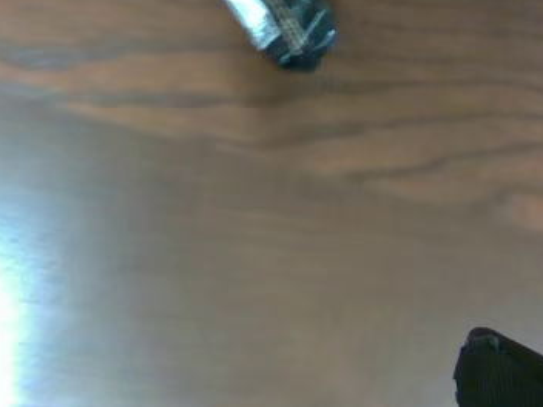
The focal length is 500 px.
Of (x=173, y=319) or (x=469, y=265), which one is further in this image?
(x=469, y=265)

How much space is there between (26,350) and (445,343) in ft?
0.70

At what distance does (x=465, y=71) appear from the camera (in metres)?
0.26

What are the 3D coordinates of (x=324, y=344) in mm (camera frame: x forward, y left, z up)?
(265, -26, -72)

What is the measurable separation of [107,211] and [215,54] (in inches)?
3.54

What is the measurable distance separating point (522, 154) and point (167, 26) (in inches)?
7.43

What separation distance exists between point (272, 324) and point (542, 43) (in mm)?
194

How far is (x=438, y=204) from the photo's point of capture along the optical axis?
26.5 centimetres

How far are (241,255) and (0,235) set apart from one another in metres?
0.12

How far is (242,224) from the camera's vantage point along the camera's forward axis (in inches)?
9.67

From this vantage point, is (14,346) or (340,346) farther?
(340,346)

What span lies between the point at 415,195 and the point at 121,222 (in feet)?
0.48

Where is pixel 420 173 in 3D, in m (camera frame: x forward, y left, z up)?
(0.260, -0.073, 0.015)

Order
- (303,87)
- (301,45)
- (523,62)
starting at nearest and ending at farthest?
(301,45)
(303,87)
(523,62)

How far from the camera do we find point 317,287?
0.26m

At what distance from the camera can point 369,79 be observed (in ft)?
0.81

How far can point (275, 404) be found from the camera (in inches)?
10.41

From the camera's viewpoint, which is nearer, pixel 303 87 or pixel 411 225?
pixel 303 87

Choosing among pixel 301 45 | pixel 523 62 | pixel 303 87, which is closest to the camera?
pixel 301 45

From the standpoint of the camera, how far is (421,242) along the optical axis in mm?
266

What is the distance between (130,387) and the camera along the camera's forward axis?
0.25 metres

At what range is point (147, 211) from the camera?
23.5 cm

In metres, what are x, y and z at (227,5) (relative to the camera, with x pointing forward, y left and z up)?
(0.228, 0.021, 0.092)
